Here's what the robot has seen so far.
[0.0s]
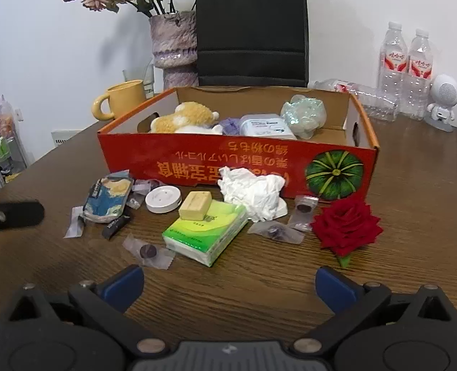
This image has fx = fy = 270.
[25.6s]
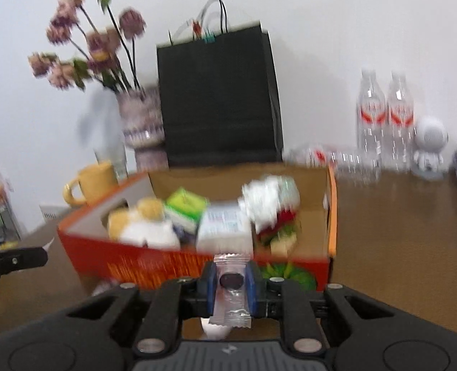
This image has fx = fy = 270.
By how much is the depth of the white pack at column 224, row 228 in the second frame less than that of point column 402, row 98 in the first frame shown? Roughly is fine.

21 cm

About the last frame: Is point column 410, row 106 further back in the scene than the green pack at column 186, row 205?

yes

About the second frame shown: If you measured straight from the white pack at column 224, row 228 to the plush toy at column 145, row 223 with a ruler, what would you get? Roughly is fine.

10 cm

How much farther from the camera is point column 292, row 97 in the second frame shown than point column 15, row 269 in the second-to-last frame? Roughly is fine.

37 cm

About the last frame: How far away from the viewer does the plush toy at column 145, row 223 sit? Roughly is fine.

33 cm

